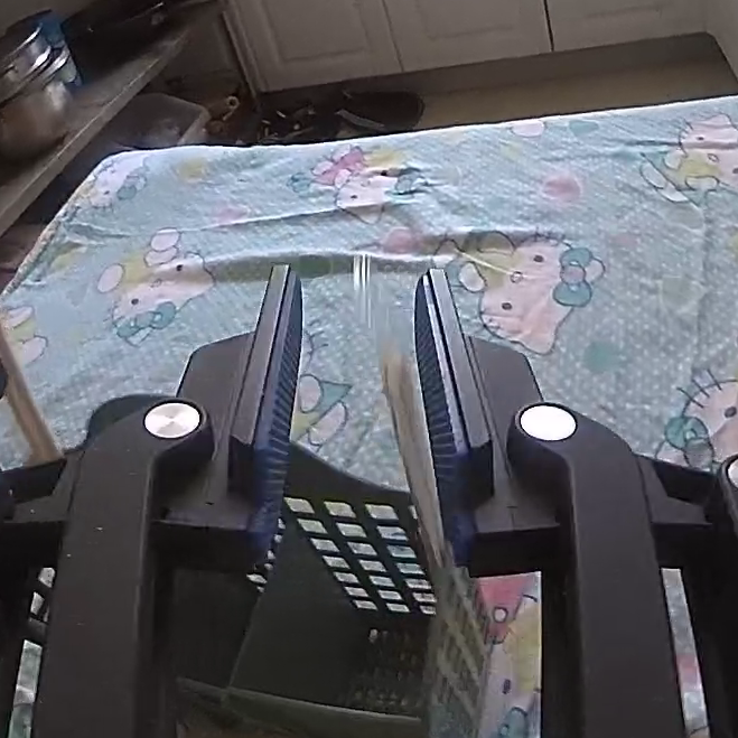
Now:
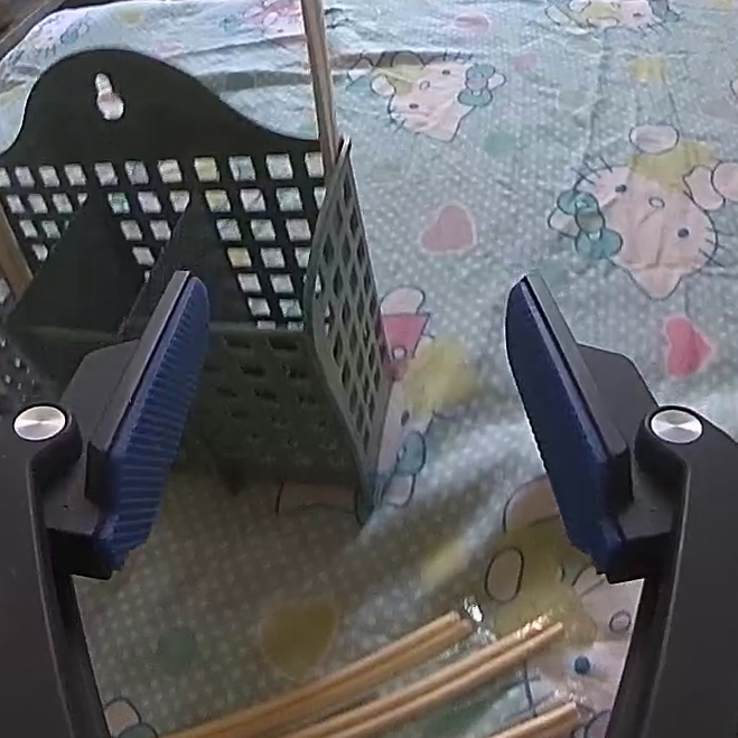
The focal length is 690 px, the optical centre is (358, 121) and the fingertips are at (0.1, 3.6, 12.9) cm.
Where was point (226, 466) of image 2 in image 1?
out of view
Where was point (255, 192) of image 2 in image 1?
[354, 524]
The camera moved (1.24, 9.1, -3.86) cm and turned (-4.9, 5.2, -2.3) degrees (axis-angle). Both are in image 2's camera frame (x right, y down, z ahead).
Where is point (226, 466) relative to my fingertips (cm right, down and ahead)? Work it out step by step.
In image 1: out of view, so can't triangulate
Estimated depth: about 24.8 cm
Right of the camera: about -5.3 cm
Down from the camera: about 13.8 cm
Offset = (right, down, depth) - fingertips = (-5.3, 13.8, 24.8) - (0.1, 3.6, 12.9) = (-5.4, 10.2, 11.9) cm
Between the fingers? no
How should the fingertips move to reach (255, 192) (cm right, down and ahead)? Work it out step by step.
In image 1: (354, 524)
Lens distortion: too large to triangulate
Estimated depth: about 25.8 cm
Right of the camera = (x - centre x) * depth / focal length = (255 - 358) * 25.8 / 690 = -3.9 cm
Down from the camera = (y - centre y) * depth / focal length = (192 - 121) * 25.8 / 690 = 2.7 cm
Offset = (right, down, depth) - fingertips = (-3.9, 2.7, 25.8) - (0.1, 3.6, 12.9) = (-4.0, -0.9, 12.9) cm
Between the fingers? no
